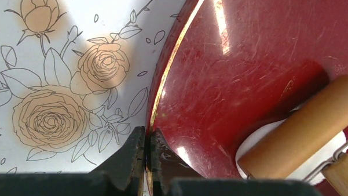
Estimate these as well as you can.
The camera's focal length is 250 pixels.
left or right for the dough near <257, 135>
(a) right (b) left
a
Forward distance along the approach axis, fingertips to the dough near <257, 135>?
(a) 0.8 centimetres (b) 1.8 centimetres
b
